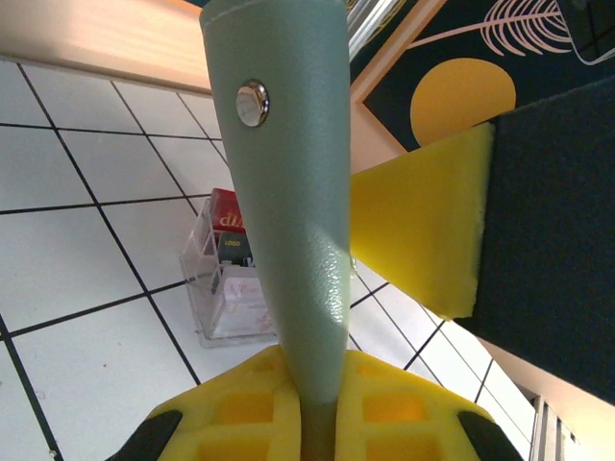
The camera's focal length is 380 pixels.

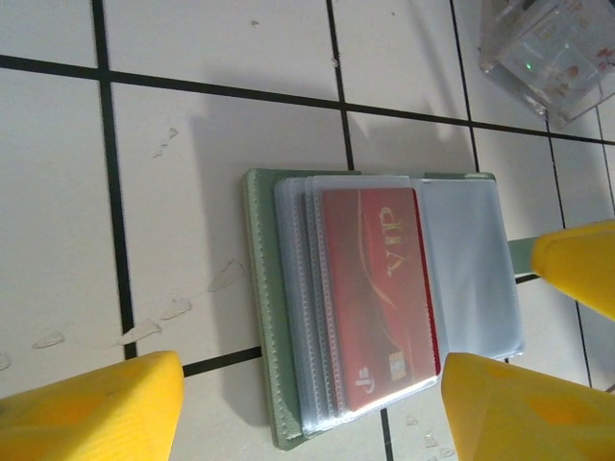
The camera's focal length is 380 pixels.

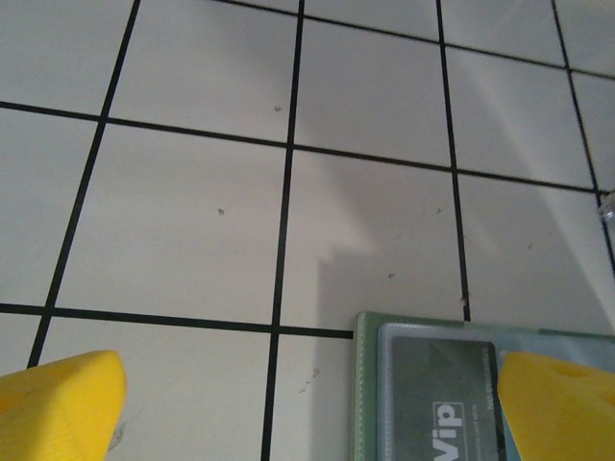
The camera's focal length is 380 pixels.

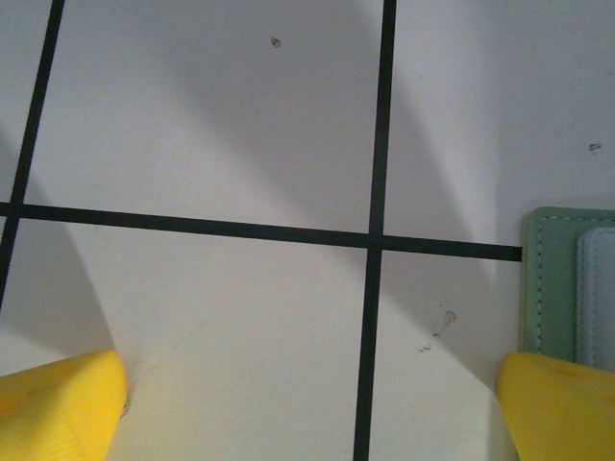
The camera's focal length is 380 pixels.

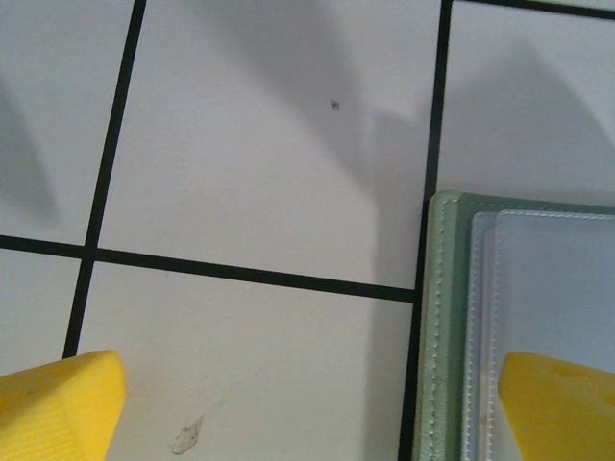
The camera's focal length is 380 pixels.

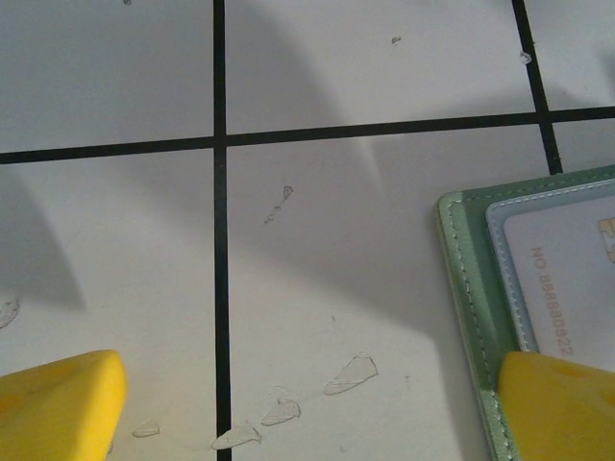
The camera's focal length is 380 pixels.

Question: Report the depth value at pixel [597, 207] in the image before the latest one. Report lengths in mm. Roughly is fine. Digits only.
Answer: 117

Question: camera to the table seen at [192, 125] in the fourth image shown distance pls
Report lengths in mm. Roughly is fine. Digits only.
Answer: 107

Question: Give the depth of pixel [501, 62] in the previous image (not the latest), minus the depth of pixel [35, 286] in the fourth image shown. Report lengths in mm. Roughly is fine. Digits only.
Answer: 21

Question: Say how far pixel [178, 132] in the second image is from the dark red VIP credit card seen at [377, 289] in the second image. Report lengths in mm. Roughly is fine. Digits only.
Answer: 98

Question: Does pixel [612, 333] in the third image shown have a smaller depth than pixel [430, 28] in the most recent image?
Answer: No.

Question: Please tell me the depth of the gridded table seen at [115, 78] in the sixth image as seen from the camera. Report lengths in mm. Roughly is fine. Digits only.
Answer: 125

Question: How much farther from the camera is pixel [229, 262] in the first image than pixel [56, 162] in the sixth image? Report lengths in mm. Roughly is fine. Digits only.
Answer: 222

